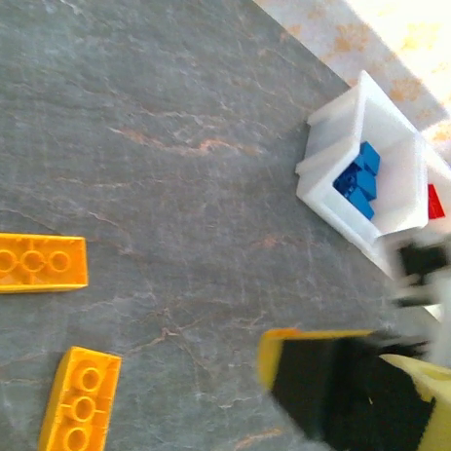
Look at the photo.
Q: How far away does the tray located at column 325, row 166 sit from the point where this was shot?
A: 15.5 inches.
Q: To get my fingers lined up with the tray located at column 325, row 166, which way and how far do I move sideways?
A: 5.9 inches right.
